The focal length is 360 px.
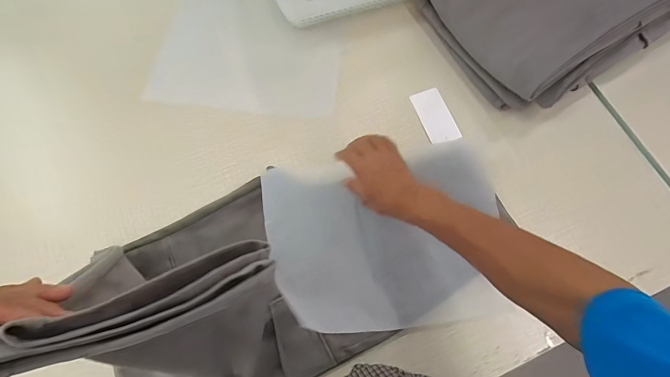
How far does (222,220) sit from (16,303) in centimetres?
30.4

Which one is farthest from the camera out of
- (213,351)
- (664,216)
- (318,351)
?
(664,216)

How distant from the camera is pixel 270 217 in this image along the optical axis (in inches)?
19.62

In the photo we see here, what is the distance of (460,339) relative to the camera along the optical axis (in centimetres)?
51.5

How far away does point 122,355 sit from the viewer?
1.275 feet

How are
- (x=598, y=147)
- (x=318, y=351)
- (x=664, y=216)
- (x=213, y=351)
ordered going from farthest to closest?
(x=598, y=147)
(x=664, y=216)
(x=318, y=351)
(x=213, y=351)

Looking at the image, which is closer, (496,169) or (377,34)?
(496,169)

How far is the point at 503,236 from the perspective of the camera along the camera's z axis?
0.37 m

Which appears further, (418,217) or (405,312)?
(405,312)

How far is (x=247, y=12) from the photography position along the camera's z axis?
663mm

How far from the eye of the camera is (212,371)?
451 millimetres

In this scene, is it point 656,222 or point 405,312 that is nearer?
point 405,312

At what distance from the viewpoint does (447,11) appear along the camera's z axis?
0.63 metres

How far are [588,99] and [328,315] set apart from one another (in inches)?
23.10

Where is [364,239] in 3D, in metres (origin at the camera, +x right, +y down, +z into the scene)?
(0.045, 0.077, 0.541)

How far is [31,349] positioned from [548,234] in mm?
640

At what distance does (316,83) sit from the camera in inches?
26.30

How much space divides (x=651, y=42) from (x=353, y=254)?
60.1 centimetres

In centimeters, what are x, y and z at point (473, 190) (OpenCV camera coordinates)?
(21.0, 0.4, 54.0)

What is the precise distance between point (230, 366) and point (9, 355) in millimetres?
249

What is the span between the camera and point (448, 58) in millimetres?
659

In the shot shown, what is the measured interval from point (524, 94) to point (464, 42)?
0.463ft

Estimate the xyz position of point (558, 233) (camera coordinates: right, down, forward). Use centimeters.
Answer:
(36.5, 7.3, 58.3)
